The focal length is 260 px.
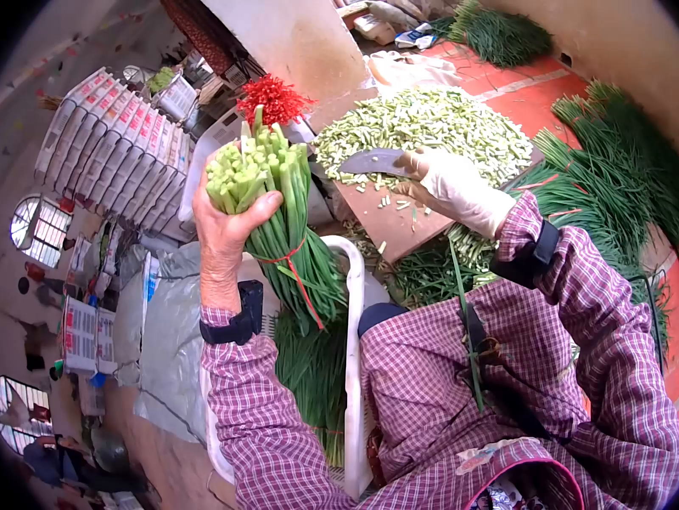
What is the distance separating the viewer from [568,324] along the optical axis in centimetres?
21.8

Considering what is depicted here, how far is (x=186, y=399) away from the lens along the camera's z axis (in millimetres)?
614

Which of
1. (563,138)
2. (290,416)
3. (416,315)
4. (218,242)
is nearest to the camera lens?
(218,242)

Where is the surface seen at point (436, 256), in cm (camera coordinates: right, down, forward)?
(28.0, 0.5, 72.0)

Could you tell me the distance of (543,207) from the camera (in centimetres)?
51.2

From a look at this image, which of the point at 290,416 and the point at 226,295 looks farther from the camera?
the point at 290,416

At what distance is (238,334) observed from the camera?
10.52 inches

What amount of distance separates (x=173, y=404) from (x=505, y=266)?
95.8 centimetres

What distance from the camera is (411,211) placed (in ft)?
1.53

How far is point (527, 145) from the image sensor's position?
0.41 meters

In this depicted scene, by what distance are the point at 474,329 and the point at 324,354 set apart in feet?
1.62

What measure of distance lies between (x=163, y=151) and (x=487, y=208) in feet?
4.99

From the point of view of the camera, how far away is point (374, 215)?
1.626ft

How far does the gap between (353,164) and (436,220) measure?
0.23 m

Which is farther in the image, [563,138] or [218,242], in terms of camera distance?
[563,138]

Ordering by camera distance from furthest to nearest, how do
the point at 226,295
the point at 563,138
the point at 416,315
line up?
1. the point at 563,138
2. the point at 416,315
3. the point at 226,295

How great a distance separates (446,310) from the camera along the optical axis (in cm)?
44.9

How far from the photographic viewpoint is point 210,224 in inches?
9.11

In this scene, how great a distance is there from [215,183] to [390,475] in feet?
1.82

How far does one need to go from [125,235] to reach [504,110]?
236.2cm

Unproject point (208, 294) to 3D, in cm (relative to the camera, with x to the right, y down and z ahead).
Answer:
(-14.0, 4.2, 25.0)

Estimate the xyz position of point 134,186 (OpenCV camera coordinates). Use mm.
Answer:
(-1084, -359, 1016)

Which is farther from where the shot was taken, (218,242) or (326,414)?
(326,414)
